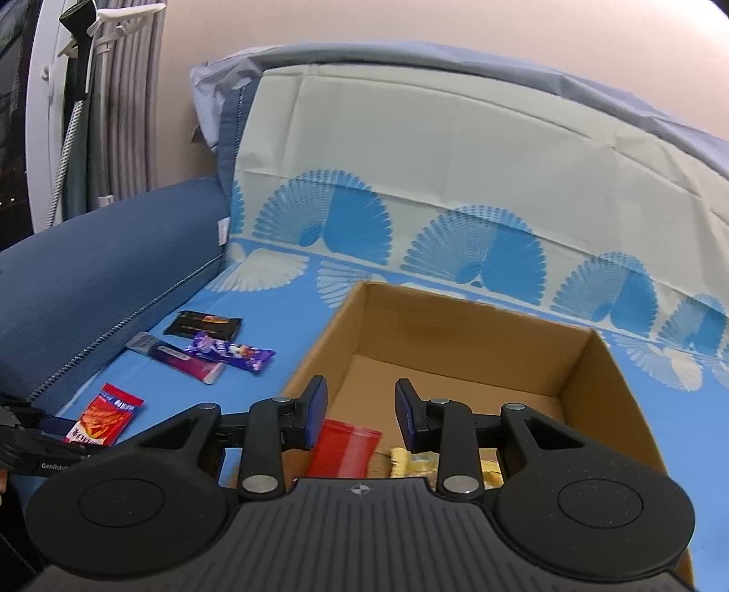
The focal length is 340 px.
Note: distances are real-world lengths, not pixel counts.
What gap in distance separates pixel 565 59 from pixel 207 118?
0.833m

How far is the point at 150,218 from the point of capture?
0.451 m

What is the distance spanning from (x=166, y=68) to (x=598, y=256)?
49.30 inches

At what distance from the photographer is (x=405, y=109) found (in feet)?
1.788

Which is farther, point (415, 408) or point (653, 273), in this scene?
point (653, 273)

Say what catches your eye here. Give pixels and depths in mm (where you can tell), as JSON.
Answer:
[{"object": "white pole", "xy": [73, 114]}, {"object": "red packet", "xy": [344, 449], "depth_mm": 278}]

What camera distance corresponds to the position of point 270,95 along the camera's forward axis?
22.78 inches

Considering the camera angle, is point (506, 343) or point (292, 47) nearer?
point (506, 343)

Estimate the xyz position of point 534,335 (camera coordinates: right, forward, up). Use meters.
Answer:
(0.190, 0.338, -0.035)

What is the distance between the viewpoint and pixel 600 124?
1.547 feet

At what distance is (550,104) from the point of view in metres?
0.490

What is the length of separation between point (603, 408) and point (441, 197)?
0.438 meters

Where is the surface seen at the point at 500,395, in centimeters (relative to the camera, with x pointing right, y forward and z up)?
(16.6, 37.0, -10.8)

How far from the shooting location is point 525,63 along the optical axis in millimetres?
487

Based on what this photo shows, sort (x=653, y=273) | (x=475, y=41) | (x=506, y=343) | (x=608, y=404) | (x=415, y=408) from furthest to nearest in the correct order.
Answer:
(x=475, y=41), (x=653, y=273), (x=506, y=343), (x=608, y=404), (x=415, y=408)

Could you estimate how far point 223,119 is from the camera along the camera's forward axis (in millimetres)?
596

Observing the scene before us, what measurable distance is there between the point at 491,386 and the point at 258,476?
374mm

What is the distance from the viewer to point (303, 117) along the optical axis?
1.904ft
